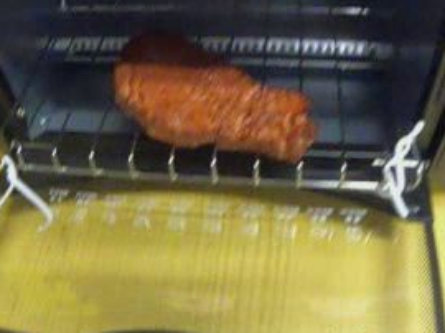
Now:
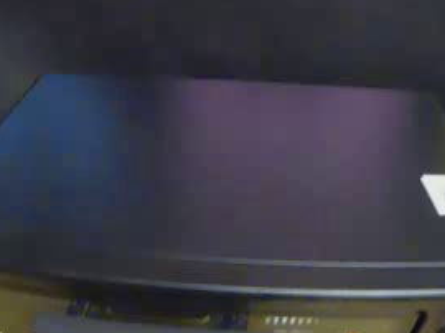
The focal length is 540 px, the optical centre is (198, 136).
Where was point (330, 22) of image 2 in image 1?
out of view
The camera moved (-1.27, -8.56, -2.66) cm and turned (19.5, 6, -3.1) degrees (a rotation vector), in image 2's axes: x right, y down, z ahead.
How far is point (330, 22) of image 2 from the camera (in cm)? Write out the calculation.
Match in image 1: out of view, so can't triangulate
Estimated depth ≈ 77.8 cm
